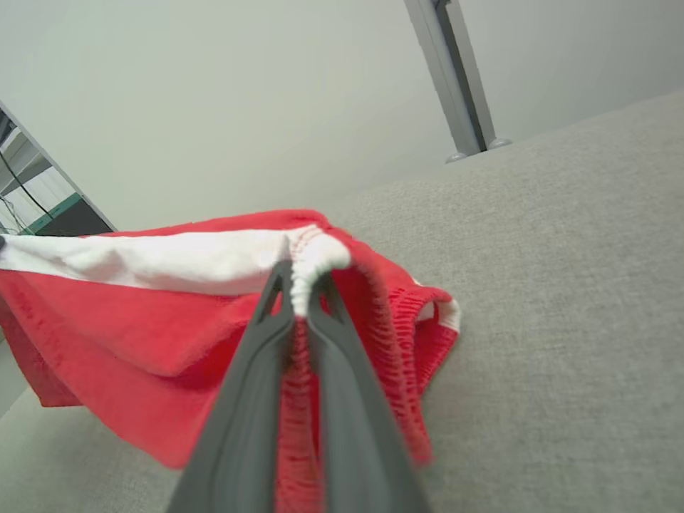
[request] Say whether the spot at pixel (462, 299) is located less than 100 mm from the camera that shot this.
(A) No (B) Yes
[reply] A
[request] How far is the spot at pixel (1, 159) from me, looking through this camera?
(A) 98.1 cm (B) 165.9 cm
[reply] A
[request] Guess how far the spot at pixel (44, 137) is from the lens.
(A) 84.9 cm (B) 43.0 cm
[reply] A
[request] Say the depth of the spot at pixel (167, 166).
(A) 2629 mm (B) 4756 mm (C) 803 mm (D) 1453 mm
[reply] C
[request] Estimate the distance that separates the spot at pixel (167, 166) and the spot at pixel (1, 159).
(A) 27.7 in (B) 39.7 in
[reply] A
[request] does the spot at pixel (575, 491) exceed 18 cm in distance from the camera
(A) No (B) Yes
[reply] A
